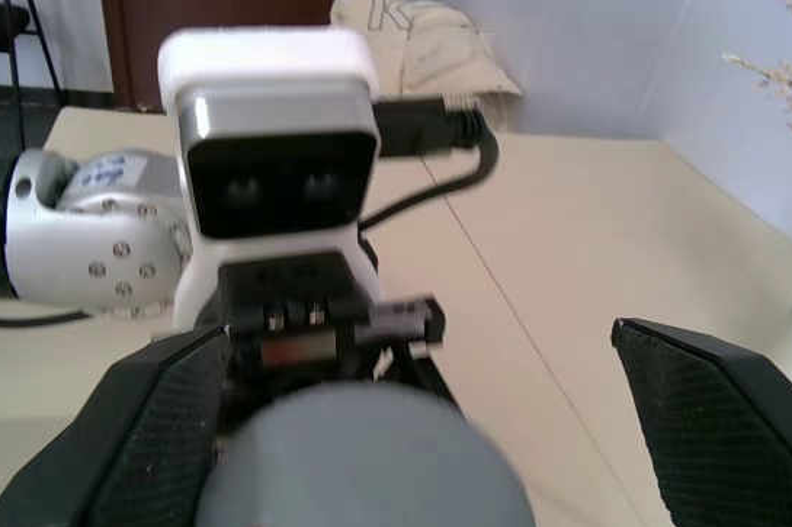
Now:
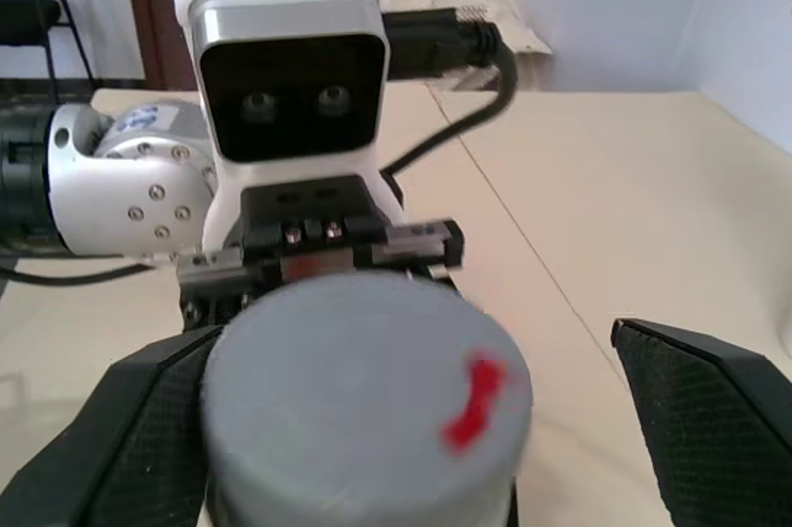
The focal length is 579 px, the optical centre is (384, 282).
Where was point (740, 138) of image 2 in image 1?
[700, 189]
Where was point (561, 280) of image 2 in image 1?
[530, 327]
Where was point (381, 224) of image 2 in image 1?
[363, 303]
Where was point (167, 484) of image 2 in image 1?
on the gripper
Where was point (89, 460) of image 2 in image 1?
on the gripper
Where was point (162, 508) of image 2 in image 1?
on the gripper
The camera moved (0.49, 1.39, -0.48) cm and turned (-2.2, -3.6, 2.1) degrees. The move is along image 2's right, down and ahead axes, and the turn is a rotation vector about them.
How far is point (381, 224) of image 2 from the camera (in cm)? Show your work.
Same point in image 1: (363, 303)
Lens distortion: small
Corrected for the turn = (363, 303) rotated by (2.2, 3.6, -2.1) degrees = (400, 281)
Shift in y = 281 − 224 = 57 px
Pixels from centre = 281 − 282 = -1 px
Depth = (focal length × move down − pixels from centre × move ahead) / shift = (579 × 1.39 − (-1) × (-0.48)) / 57 = (804.81 − 0.48) / 57 = 804.33 / 57 = 14.1 cm
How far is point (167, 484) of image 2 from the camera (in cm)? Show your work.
Same point in image 1: it moves with the camera, so can't triangulate
Depth by eye ≈ 7.2 cm
